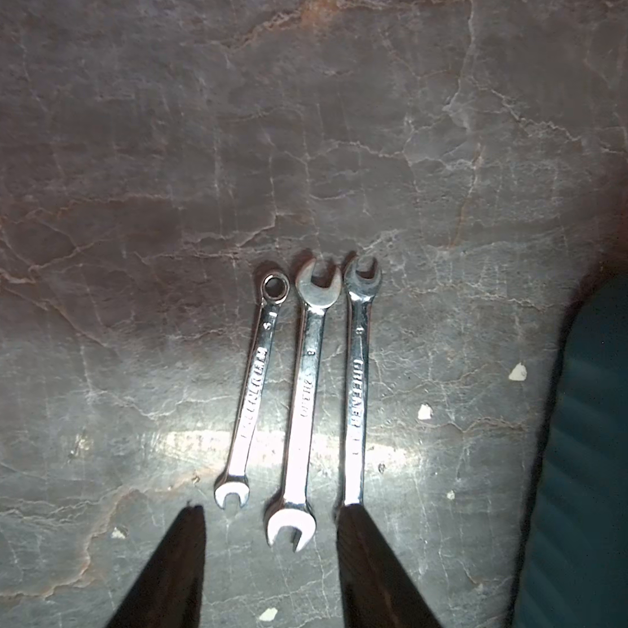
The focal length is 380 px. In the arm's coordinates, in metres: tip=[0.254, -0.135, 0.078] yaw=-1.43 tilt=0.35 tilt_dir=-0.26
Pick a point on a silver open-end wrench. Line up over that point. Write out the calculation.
Silver open-end wrench: pixel (360, 286)
Going straight down, the gripper lands at: (249, 408)
Gap right in the picture ≈ 0.046 m
Gap up in the picture ≈ 0.049 m
Picture right, in the arm's axes = (cos(yaw), sin(yaw)) = (cos(-1.43), sin(-1.43)) = (0.140, -0.990)
Picture up, in the arm's axes = (-sin(yaw), cos(yaw)) = (0.990, 0.140)
Move = gap right × picture right + gap up × picture up = 0.046 × (0.140, -0.990) + 0.049 × (0.990, 0.140) = (0.055, -0.039) m
Target = tip + move = (0.254, -0.135) + (0.055, -0.039) = (0.309, -0.174) m
Distance to move = √(0.055² + (-0.039)²) = 0.067 m
Lined up before the move (within 0.02 m)? 0.067 ≥ 0.02, so no
